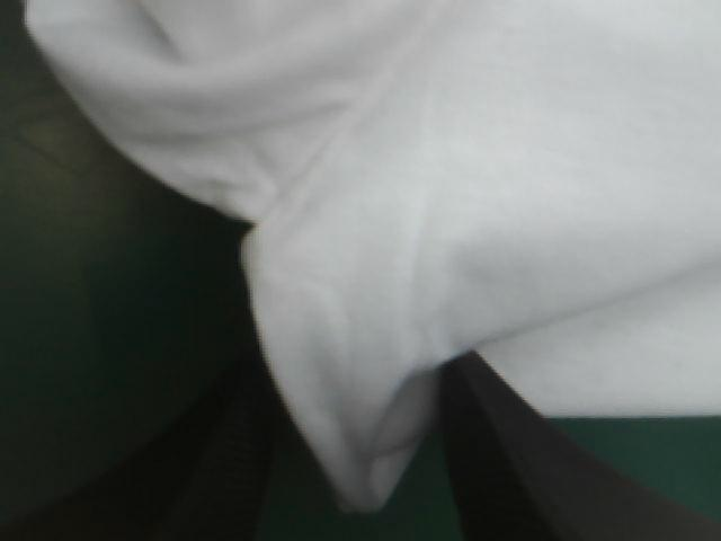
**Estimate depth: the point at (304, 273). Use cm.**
10.3 cm

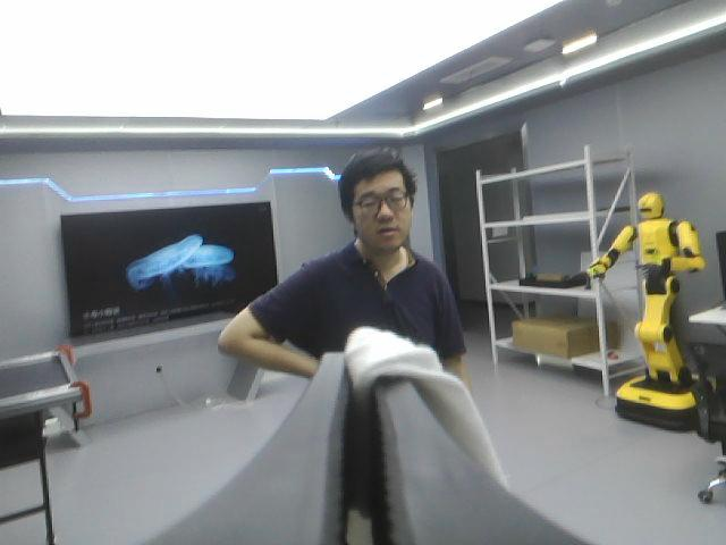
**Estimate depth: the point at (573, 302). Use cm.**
507.5 cm

